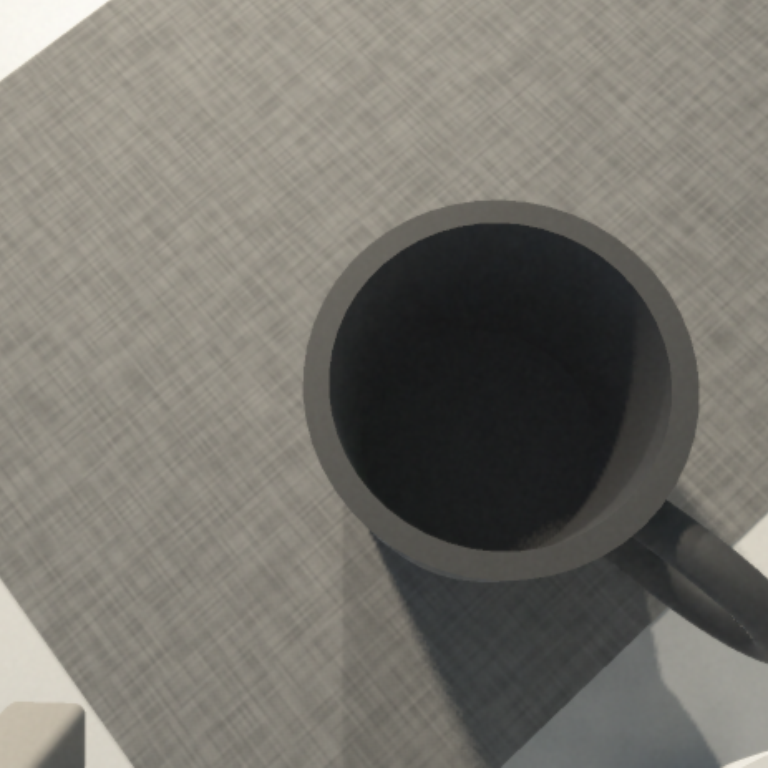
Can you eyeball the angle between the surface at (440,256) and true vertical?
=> 1°
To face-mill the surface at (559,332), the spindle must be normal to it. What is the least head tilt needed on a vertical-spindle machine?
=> 88°
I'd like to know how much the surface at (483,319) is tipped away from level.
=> 88°
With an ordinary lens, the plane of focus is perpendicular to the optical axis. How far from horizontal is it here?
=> 15°
